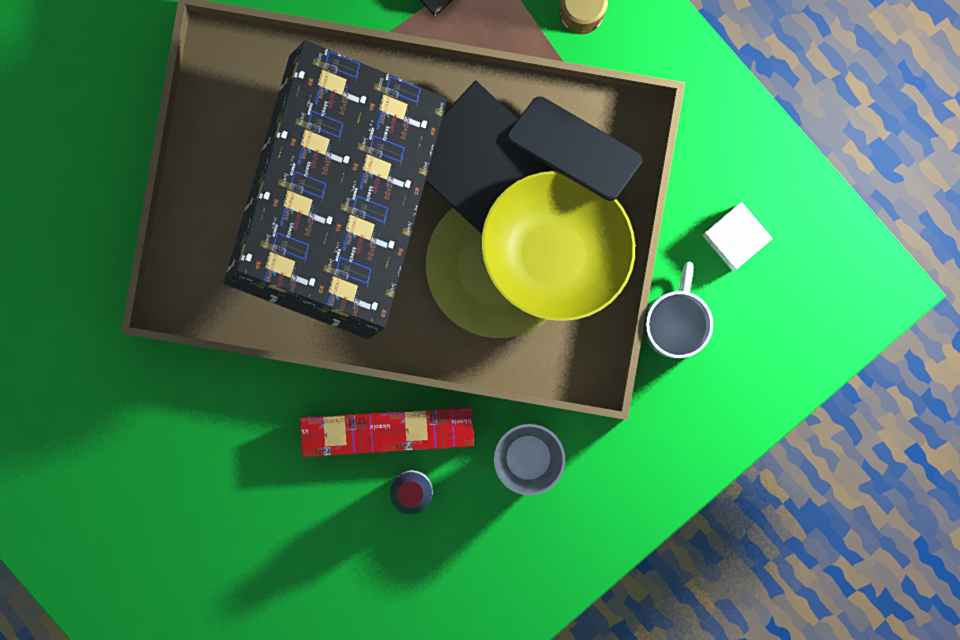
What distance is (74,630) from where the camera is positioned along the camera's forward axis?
411.9 cm

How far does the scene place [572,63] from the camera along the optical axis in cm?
405.4

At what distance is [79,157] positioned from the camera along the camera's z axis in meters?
4.13

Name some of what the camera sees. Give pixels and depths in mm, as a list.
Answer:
- phone (575,148): 4059 mm
- cube (737,236): 4070 mm

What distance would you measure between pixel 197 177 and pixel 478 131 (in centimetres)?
34.2

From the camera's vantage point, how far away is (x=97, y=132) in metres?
4.13

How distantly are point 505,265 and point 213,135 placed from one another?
38.8 cm

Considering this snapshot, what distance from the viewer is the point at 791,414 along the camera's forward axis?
162.33 inches

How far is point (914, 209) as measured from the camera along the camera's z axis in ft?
15.87

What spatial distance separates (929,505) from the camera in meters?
4.83

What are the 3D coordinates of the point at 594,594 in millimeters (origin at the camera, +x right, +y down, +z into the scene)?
(136, 326, 4120)

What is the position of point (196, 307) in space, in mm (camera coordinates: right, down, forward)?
(-337, -15, 4122)

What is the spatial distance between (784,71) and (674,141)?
0.82m

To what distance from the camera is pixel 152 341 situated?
13.531ft

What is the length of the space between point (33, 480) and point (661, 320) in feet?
2.52
